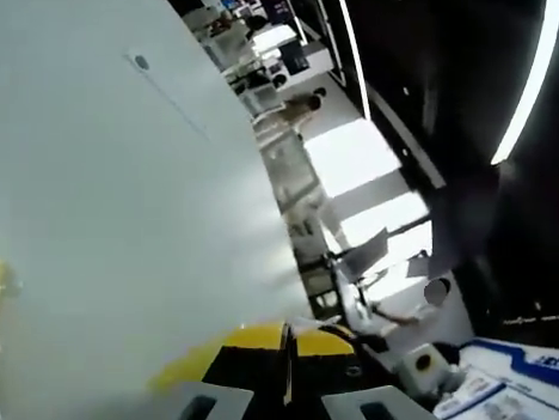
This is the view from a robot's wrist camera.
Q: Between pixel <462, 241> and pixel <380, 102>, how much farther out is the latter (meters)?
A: 3.41 metres
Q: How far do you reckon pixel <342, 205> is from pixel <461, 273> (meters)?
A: 2.56 metres
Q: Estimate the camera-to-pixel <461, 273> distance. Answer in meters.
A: 3.33 metres
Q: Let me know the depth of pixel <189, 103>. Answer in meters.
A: 0.52 metres
